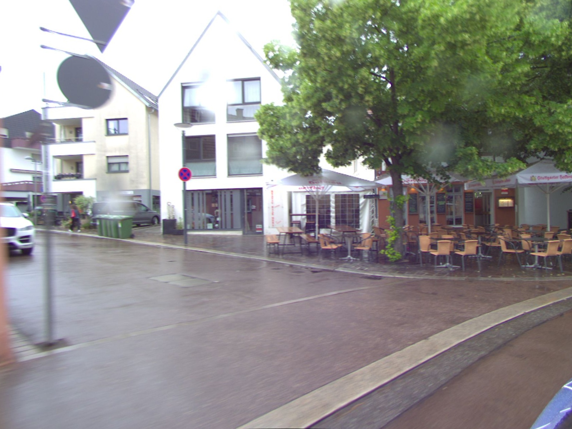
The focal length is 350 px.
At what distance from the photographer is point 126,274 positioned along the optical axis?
25.9ft

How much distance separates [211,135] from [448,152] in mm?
14751

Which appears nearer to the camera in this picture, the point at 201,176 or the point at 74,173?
the point at 201,176

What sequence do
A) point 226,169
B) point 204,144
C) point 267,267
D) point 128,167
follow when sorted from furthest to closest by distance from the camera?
point 128,167 → point 204,144 → point 226,169 → point 267,267

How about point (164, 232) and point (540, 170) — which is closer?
point (540, 170)

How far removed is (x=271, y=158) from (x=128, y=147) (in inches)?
808

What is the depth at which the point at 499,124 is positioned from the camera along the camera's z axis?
950 centimetres

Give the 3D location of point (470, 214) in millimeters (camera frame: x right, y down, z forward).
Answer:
(8781, -11, 16814)

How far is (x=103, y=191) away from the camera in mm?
27819

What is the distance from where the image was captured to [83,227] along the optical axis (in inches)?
909

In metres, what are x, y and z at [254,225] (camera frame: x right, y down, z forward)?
(-1.90, 0.64, 21.15)

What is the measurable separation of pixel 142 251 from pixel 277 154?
5.79m

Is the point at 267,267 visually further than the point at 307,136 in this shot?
No

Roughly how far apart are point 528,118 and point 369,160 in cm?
404

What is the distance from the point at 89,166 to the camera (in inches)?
1101

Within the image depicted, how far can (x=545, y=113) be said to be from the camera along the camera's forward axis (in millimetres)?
8349

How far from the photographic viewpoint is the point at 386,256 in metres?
10.9

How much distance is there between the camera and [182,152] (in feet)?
62.4

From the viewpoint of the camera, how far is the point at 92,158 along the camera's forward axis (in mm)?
27883

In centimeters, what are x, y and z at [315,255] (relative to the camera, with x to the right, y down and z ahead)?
(99, 128, 1170)

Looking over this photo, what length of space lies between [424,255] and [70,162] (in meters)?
30.3

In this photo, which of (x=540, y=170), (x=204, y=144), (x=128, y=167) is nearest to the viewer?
(x=540, y=170)

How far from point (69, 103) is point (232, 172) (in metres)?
15.0
